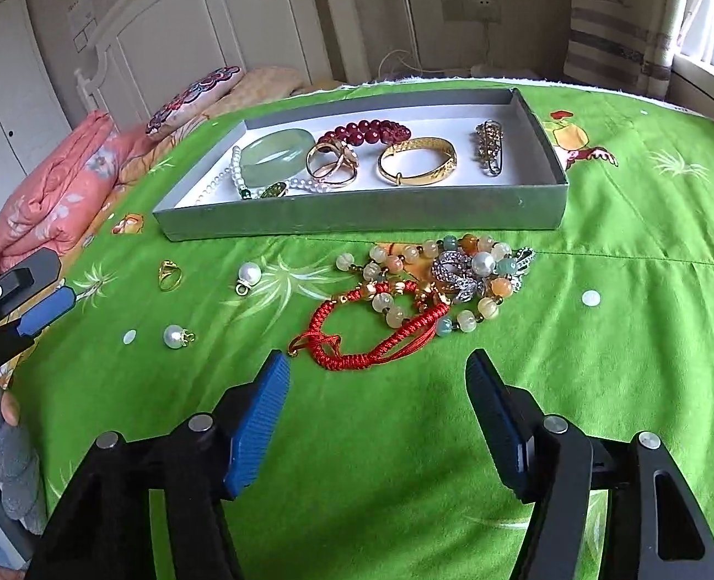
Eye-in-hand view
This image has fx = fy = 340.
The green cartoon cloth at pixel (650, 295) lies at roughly 0.126 m from the camera.
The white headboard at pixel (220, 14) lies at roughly 0.826 m from the camera.
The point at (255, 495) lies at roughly 0.118 m from the camera.
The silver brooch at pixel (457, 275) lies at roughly 0.159 m from the camera.
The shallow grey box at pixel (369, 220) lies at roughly 0.195 m from the camera.
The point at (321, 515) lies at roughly 0.109 m from the camera.
